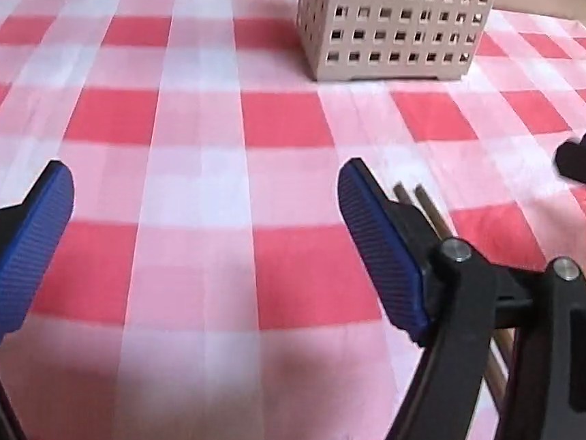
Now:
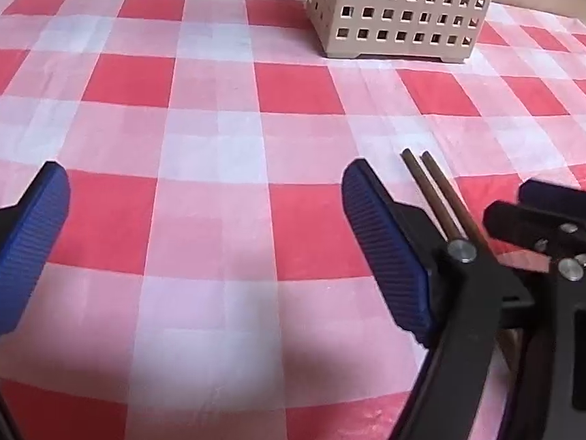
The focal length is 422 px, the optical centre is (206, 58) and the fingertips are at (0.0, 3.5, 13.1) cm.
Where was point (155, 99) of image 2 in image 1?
[139, 135]
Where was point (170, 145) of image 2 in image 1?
[154, 187]
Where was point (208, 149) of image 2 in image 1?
[192, 192]
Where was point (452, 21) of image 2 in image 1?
[447, 39]
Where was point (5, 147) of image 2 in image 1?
out of view
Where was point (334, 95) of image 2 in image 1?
[323, 124]
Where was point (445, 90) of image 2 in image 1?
[441, 112]
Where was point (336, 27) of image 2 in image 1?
[326, 51]
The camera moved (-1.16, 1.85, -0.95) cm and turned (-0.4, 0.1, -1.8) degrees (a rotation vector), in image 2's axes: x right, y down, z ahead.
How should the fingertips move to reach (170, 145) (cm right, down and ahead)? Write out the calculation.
Same point in image 1: (154, 187)
Lens distortion: too large to triangulate
Depth by eye: about 22.7 cm
Right of the camera = (x - centre x) * depth / focal length = (170 - 206) * 22.7 / 422 = -1.9 cm
Down from the camera = (y - centre y) * depth / focal length = (145 - 58) * 22.7 / 422 = 4.7 cm
Offset = (right, down, depth) - fingertips = (-1.9, 4.7, 22.7) - (0.0, 3.5, 13.1) = (-1.9, 1.2, 9.6) cm
Between the fingers? no
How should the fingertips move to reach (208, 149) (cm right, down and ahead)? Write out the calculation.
Same point in image 1: (192, 192)
Lens distortion: small
With the camera's turn undone = (192, 192) rotated by (0.4, -0.1, 1.8) degrees = (187, 188)
Shift in y = 188 - 149 = 39 px
Pixels from centre = 188 - 58 = 130 px
Depth = (focal length * move down - pixels from centre * move ahead) / shift = (422 * 1.85 - 130 * (-0.95)) / 39 = (780.7 - (-123.5)) / 39 = 904.2 / 39 = 23.2 cm
Right of the camera = (x - centre x) * depth / focal length = (208 - 206) * 23.2 / 422 = 0.1 cm
Down from the camera = (y - centre y) * depth / focal length = (149 - 58) * 23.2 / 422 = 5.0 cm
Offset = (right, down, depth) - fingertips = (0.1, 5.0, 23.2) - (0.0, 3.5, 13.1) = (0.1, 1.5, 10.1) cm
Between the fingers? no
